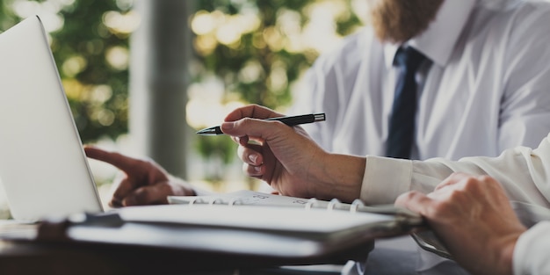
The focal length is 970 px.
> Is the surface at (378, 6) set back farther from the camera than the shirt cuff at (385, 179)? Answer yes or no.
yes
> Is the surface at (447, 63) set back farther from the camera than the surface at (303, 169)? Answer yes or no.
yes
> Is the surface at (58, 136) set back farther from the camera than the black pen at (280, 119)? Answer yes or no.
no
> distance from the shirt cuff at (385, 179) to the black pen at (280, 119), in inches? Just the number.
6.2
